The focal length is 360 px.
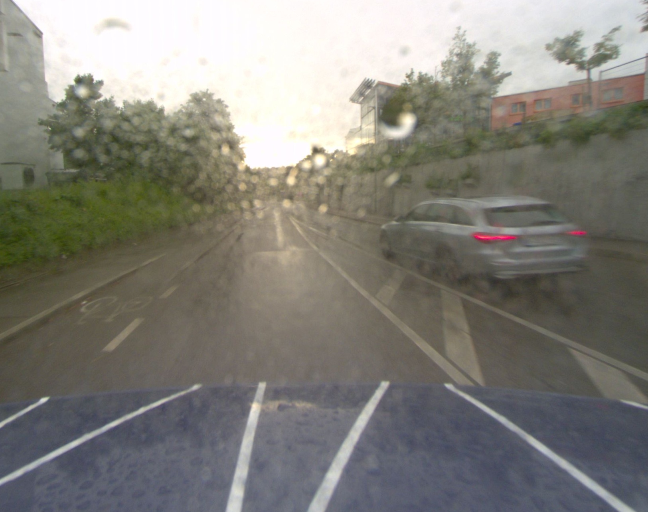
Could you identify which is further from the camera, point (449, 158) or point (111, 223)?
point (449, 158)

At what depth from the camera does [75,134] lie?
1726 centimetres

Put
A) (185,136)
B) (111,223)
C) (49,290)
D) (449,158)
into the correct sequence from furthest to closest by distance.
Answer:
1. (185,136)
2. (449,158)
3. (111,223)
4. (49,290)

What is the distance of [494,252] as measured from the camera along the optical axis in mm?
5423

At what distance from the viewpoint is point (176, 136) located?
24.3 meters

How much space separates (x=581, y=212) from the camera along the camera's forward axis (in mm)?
4923

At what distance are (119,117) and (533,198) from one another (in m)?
19.9

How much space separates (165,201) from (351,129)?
4898cm

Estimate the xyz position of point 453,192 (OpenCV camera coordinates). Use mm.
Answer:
(5641, -2947, 17380)

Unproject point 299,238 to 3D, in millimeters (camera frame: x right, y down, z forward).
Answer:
(-1142, -769, 15020)

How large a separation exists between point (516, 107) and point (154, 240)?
39961mm

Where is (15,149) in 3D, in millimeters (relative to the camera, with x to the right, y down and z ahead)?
(-18194, -6045, 18017)

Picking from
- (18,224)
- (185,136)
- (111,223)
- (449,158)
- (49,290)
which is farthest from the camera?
(185,136)

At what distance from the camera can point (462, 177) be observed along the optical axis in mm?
16279

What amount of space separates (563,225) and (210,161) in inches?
1254

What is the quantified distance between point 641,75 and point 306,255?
38305 millimetres

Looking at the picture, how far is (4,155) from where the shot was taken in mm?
16822

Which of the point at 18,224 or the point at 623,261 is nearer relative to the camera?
the point at 623,261

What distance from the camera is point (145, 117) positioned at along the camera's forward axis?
2098cm

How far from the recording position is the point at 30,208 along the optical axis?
7774 millimetres

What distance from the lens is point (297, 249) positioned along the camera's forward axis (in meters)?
12.0

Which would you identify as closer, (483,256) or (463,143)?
(483,256)

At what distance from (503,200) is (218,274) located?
11.0 meters
